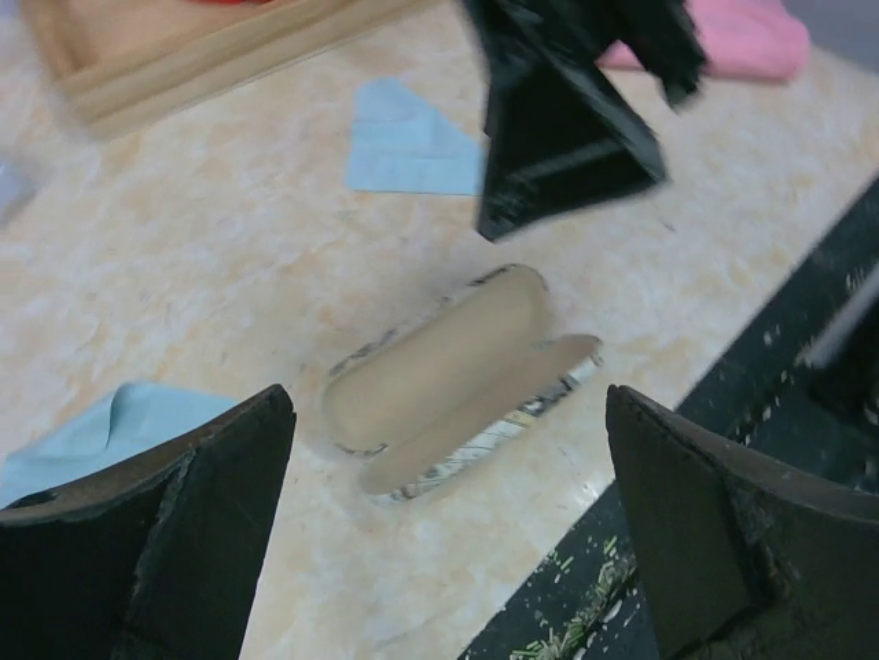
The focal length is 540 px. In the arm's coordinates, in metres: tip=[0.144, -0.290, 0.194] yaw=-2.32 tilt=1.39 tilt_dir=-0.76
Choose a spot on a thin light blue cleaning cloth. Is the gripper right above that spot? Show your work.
Thin light blue cleaning cloth: at (407, 150)
Spot straight below the gripper: (442, 523)
Gap right in the image ≈ -0.032 m
Gap up in the image ≈ 0.290 m
Image right, in the arm's axes = (cos(yaw), sin(yaw)) = (cos(-2.32), sin(-2.32)) = (-0.681, -0.732)
Image up, in the arm's axes = (-sin(yaw), cos(yaw)) = (0.732, -0.681)
Move = gap right · image right + gap up · image up = -0.032 · (-0.681, -0.732) + 0.290 · (0.732, -0.681) = (0.234, -0.174) m
New position = tip + move = (0.144, -0.290) + (0.234, -0.174) = (0.378, -0.464) m
Length of the move = √(0.234² + (-0.174)²) = 0.292 m
Lined up (within 0.02 m)? 0.292 ≥ 0.02, so no
